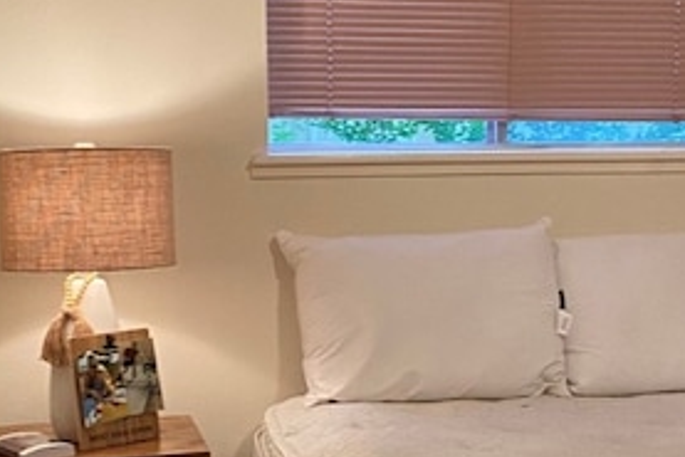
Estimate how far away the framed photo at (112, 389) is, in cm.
319.9
